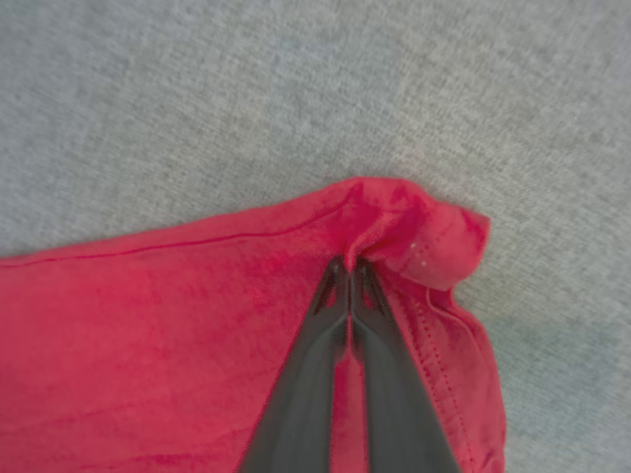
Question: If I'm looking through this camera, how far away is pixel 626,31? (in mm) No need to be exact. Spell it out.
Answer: sixty millimetres

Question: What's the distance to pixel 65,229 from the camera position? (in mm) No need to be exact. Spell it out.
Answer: eighty-seven millimetres

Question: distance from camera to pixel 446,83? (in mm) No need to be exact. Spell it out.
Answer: seventy-three millimetres

